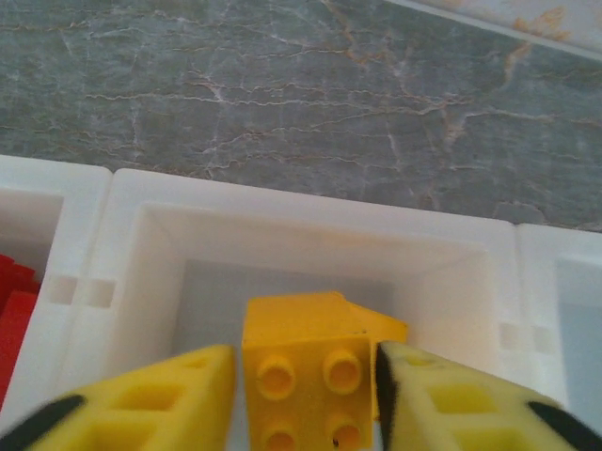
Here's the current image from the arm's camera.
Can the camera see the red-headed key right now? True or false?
false
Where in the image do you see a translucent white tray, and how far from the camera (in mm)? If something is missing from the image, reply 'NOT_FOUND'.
(122, 202), 101 millimetres
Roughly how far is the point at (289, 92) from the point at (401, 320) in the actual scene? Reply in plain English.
Around 136 millimetres, point to point.
